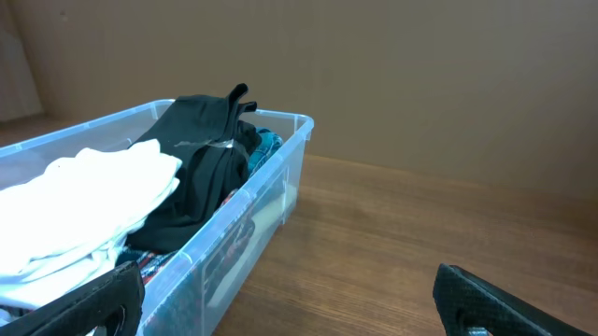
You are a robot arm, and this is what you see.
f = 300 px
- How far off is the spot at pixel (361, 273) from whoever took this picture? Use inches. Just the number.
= 13.9
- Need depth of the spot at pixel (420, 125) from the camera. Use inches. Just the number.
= 22.3
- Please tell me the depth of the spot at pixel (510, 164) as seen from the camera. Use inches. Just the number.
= 21.4
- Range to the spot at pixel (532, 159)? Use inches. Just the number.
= 20.8
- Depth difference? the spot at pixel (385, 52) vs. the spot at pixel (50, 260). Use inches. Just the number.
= 13.2
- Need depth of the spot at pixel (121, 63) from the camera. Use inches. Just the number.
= 28.7
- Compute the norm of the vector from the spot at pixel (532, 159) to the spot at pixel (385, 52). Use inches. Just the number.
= 12.6
